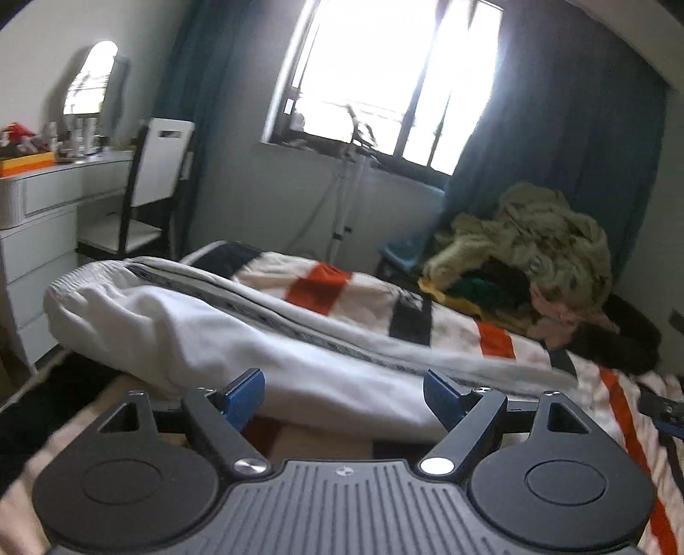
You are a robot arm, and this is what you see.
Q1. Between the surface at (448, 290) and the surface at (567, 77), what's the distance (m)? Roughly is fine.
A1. 1.5m

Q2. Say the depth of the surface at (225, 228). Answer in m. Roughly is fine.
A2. 1.8m

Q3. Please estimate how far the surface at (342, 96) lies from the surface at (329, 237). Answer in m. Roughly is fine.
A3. 0.9m

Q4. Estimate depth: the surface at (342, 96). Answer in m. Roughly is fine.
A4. 1.6m

